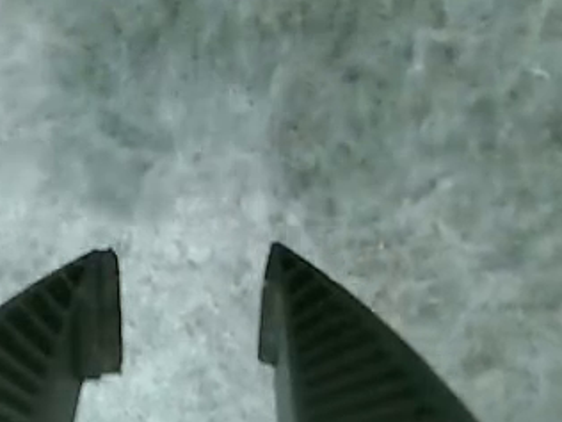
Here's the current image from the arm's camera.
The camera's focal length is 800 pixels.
Q: Any idea how far the surface at (x=374, y=348) is from the surface at (x=52, y=397)?
A: About 4.3 centimeters
Q: From this vantage point, how far off is the surface at (x=63, y=278)?
A: About 12.2 centimeters
Q: Now find how far the surface at (x=63, y=278) is from the surface at (x=50, y=364).
A: About 2.0 centimeters
Q: depth from camera for the surface at (x=369, y=387)
A: About 10.4 centimeters
Q: Looking at this photo, what's the depth of the surface at (x=374, y=348)?
A: About 11.1 centimeters
Q: Find the distance between the surface at (x=50, y=364) and the camera.
A: About 10.5 centimeters
